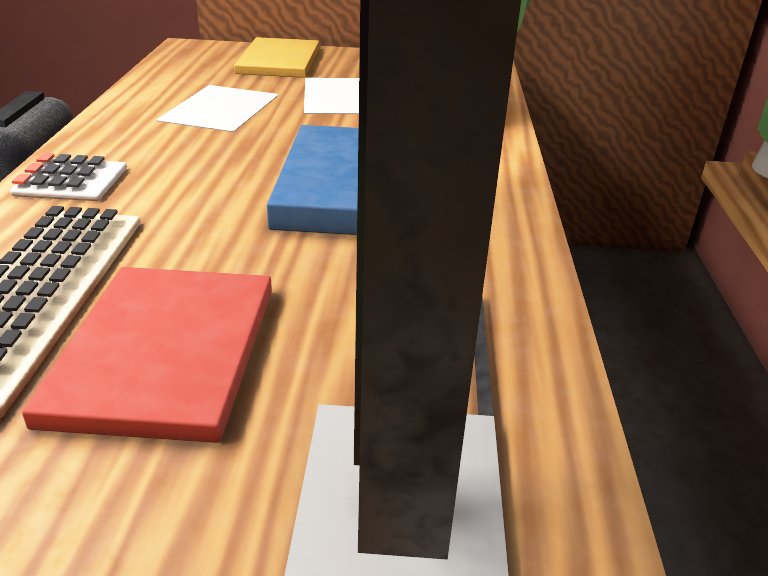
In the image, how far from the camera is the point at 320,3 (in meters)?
2.487

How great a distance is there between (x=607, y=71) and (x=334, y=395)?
6.461 ft

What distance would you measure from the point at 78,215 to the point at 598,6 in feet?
6.074

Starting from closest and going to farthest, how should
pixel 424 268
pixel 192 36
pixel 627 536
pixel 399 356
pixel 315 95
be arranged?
pixel 424 268 < pixel 399 356 < pixel 627 536 < pixel 315 95 < pixel 192 36

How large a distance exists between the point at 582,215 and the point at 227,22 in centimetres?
151.8

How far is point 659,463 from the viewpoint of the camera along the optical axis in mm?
1971

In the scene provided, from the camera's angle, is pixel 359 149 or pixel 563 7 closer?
pixel 359 149

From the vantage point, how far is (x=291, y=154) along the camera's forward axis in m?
1.590

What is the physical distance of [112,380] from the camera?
0.996 metres

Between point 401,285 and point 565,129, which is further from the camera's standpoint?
point 565,129

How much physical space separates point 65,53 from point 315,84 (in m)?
2.197

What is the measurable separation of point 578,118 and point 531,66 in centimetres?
26.7

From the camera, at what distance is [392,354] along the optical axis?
15.28 inches

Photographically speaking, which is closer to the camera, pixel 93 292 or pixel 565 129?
pixel 93 292

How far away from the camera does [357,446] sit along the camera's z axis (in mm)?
485

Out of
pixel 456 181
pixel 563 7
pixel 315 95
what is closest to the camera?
pixel 456 181

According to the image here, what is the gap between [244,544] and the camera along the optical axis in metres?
0.825

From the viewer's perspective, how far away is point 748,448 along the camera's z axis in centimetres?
202.9

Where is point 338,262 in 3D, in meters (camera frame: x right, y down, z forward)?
(-0.084, -0.047, 1.337)

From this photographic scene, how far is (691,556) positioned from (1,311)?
157.8 centimetres

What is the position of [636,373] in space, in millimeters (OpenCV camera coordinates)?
(796, 270, 2285)

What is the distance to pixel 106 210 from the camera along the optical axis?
54.65 inches

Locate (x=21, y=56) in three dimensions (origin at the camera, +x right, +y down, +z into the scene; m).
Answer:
(-1.871, -1.195, 3.741)
